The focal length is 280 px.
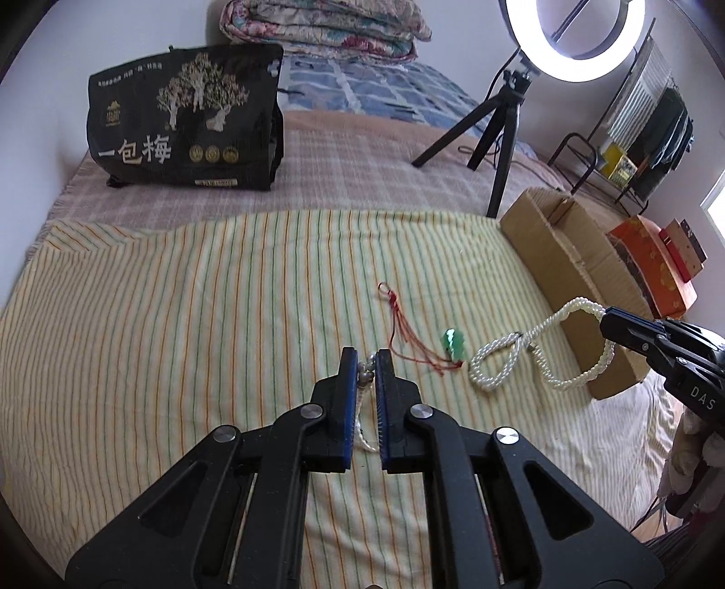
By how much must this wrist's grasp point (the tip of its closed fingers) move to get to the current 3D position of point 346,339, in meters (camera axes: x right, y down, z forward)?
(-0.012, 0.003, 0.065)

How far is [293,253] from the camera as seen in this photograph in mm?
223

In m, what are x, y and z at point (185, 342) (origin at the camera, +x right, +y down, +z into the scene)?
(-0.123, 0.039, 0.161)

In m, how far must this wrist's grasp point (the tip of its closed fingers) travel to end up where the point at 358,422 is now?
0.062

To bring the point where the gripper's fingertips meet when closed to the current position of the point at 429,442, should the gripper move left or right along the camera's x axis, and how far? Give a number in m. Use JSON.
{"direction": "right", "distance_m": 0.019}

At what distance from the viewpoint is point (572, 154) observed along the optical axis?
1.649 m

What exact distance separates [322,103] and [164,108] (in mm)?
351

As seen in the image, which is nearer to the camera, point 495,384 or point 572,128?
point 495,384

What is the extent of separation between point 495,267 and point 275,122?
26.9cm

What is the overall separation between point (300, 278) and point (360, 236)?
7.1cm

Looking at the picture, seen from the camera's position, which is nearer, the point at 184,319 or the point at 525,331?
the point at 184,319

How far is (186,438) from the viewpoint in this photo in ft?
0.420

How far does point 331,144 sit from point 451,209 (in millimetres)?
178

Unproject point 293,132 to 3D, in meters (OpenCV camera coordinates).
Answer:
(-0.098, -0.215, 0.340)

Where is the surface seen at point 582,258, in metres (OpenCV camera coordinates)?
(0.344, -0.042, 0.340)

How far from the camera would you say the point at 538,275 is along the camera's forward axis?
274 mm

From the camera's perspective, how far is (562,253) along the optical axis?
0.232 m

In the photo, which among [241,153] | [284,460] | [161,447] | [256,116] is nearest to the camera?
[284,460]

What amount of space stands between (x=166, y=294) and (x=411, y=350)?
192 millimetres

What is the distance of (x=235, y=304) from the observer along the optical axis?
186 millimetres

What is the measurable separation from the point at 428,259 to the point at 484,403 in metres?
0.138

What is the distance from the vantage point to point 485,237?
301 millimetres

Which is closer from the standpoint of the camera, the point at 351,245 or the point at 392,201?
the point at 351,245

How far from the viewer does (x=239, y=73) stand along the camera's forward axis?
0.544ft

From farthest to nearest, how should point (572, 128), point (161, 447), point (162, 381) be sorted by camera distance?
point (572, 128) → point (162, 381) → point (161, 447)

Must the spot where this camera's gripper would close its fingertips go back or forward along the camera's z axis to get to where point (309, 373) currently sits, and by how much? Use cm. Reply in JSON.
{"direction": "forward", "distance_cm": 4.5}

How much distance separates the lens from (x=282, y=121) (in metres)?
0.240
